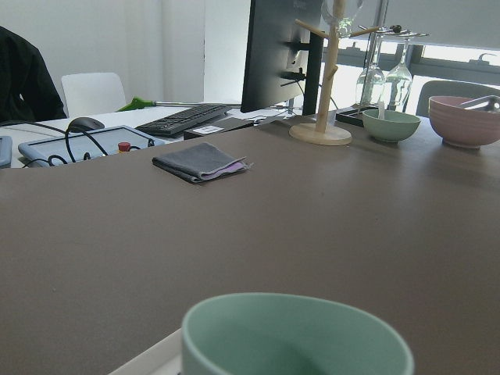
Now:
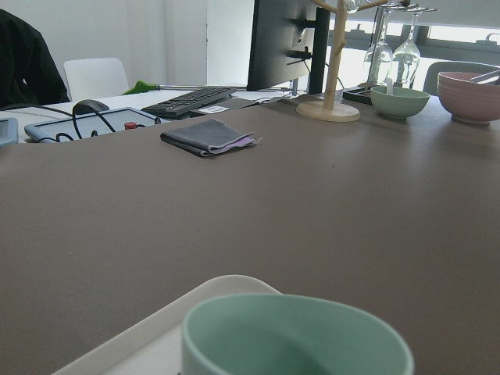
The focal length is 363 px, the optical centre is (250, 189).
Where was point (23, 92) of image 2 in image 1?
[19, 108]
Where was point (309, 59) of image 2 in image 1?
[303, 80]
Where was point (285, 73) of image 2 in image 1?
[279, 93]
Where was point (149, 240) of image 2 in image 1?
[134, 274]
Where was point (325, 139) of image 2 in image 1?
[316, 164]
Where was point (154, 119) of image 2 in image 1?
[148, 139]
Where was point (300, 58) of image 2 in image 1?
[294, 80]
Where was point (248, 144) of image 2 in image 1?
[240, 169]
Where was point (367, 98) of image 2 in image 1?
[359, 120]
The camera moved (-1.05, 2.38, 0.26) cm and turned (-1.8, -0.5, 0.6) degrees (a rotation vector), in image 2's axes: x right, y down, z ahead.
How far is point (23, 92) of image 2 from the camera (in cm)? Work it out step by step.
Match in image 1: (19, 108)
Lens distortion: small
Without the rotation = (19, 108) rotated by (1.8, 0.5, -0.6) degrees = (21, 99)
Parallax in y = 99 − 92 = 7 px, too small to triangulate
Depth ≈ 135.4 cm
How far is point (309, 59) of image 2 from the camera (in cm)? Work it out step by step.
Match in image 1: (303, 80)
Lens distortion: small
Without the rotation = (303, 80) rotated by (1.8, 0.5, -0.6) degrees = (306, 67)
Parallax in y = 67 − 59 = 8 px, too small to triangulate
Depth ≈ 114.6 cm
